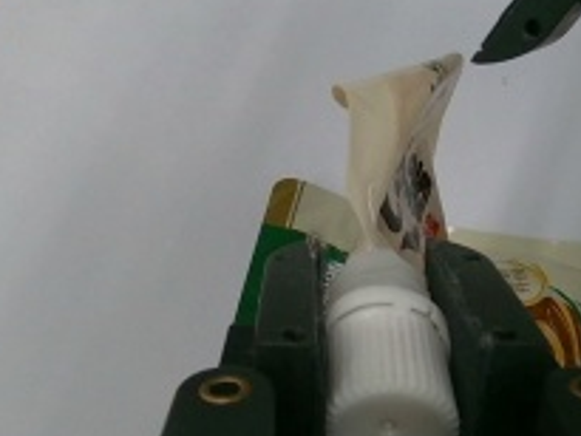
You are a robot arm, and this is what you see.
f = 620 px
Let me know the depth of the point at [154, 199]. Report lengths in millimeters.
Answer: 333
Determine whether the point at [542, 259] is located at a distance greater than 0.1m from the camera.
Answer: yep
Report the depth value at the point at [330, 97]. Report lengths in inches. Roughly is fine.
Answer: 13
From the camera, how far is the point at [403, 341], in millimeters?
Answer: 87
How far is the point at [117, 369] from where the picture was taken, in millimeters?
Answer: 299
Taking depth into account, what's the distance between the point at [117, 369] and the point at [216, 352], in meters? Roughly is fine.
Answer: 0.05
